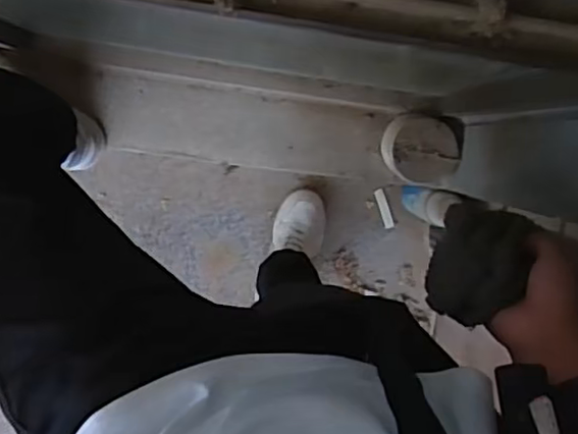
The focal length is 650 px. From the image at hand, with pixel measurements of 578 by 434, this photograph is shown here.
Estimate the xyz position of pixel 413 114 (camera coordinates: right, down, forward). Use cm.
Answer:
(19.5, -16.0, 99.8)

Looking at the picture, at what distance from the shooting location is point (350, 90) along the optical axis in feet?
3.255

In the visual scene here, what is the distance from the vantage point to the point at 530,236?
0.520 metres

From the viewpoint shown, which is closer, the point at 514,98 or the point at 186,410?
the point at 186,410

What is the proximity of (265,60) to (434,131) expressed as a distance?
285 millimetres

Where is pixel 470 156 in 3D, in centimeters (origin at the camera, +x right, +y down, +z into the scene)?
(27.3, -9.1, 95.3)

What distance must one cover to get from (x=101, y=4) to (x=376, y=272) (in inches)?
30.26

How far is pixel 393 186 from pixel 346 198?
0.105m

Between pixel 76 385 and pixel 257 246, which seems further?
pixel 257 246

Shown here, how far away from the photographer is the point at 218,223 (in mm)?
1352

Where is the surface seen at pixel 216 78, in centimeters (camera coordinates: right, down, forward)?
(-10.9, -21.0, 99.1)

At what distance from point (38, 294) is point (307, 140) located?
0.595m

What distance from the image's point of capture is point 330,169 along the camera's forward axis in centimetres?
104.1

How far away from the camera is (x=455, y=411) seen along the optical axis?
1.520 feet

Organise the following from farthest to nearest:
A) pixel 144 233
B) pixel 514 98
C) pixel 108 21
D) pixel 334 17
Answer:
pixel 144 233 > pixel 108 21 > pixel 514 98 > pixel 334 17

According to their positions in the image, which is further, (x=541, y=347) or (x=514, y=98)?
(x=514, y=98)

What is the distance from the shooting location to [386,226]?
1.370 m

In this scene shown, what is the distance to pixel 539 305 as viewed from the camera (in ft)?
1.597

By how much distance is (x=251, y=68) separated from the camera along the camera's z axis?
0.982m

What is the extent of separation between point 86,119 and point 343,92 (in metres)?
0.387

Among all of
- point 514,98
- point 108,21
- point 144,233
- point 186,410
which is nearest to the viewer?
point 186,410

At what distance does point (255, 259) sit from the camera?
1373mm

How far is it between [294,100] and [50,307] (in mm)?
589
